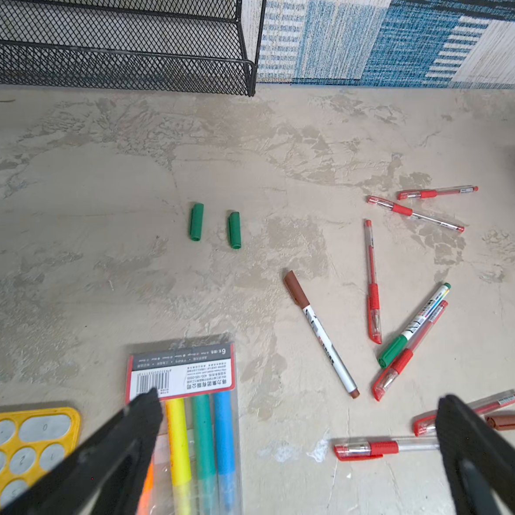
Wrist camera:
From fingertips to the highlighter pack, what's the distance? No need to be exact. -> 216 millimetres
Measure the gap from the fingertips to the yellow calculator. No need to be exact. -> 279 millimetres
Give me the fingertip distance to the green pen cap located at (x=233, y=225). No need to be exact. -> 274 millimetres
